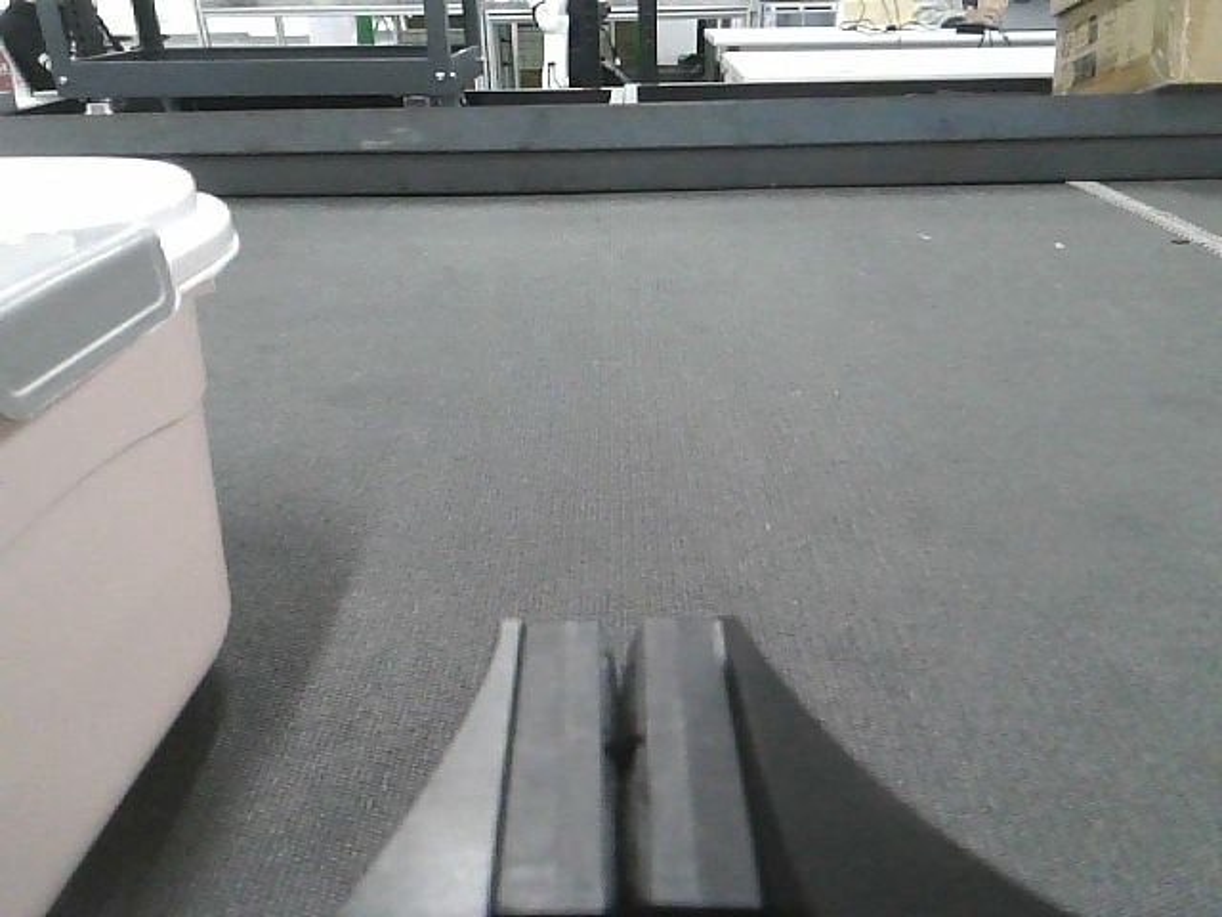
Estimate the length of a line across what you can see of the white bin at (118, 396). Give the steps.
Physical span ~ 18.5 cm
Edges: (118, 161), (118, 803)
Apparent span = 803 - 161 = 642 px
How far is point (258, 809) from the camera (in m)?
0.266
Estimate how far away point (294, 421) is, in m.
0.501
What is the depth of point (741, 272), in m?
0.712
